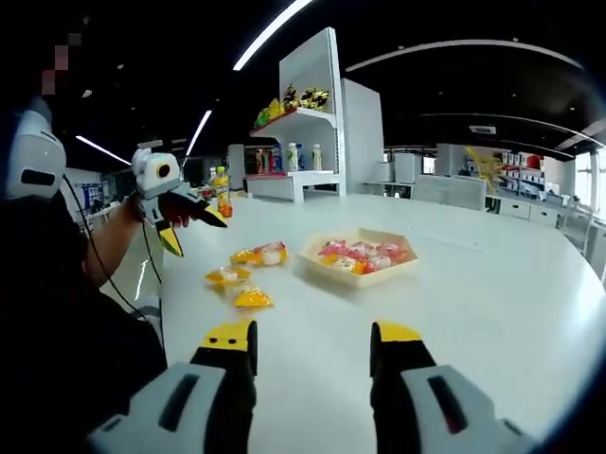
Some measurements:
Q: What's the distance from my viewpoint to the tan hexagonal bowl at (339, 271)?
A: 26.7 centimeters
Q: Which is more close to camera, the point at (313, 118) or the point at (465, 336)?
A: The point at (465, 336)
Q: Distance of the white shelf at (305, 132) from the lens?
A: 130.6 centimeters
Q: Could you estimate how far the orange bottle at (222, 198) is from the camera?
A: 76.2 centimeters
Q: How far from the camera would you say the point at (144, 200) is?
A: 24.0 centimeters
